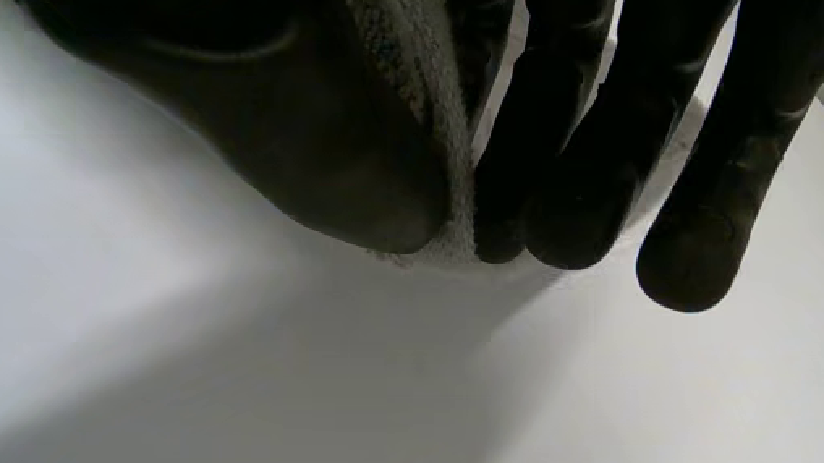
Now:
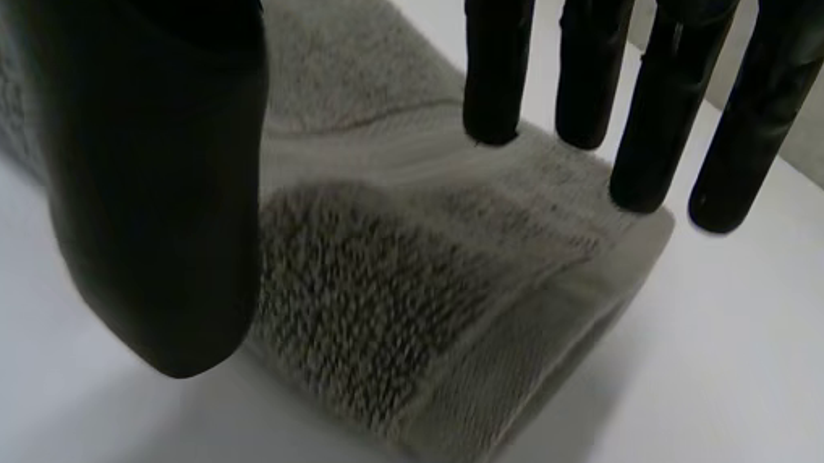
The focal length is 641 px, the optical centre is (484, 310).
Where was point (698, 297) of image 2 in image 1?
[757, 317]
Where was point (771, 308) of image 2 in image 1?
[817, 335]
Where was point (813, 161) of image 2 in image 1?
out of view
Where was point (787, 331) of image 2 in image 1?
out of view
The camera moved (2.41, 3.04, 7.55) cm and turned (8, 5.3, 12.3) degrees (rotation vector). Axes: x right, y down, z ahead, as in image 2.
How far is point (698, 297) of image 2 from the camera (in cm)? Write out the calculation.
Same point in image 1: (757, 317)
Lens distortion: small
Corrected for the turn = (757, 317) rotated by (-8, -5.3, -12.3) degrees = (696, 354)
Parallax in y = 354 - 297 = 57 px
Pixels from centre = 354 - 310 = 44 px
Depth = (focal length × move down - pixels from centre × move ahead) / parallax = (641 × 3.04 - 44 × 7.55) / 57 = (1948.64 - 332.2) / 57 = 1616.44 / 57 = 28.4 cm
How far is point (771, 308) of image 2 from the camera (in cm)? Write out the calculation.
Same point in image 1: (817, 335)
Lens distortion: small
Corrected for the turn = (817, 335) rotated by (-8, -5.3, -12.3) degrees = (755, 359)
Parallax in y = 359 - 308 = 51 px
Pixels from centre = 359 - 310 = 49 px
Depth = (focal length × move down - pixels from centre × move ahead) / parallax = (641 × 3.04 - 49 × 7.55) / 51 = (1948.64 - 369.95) / 51 = 1578.69 / 51 = 31.0 cm
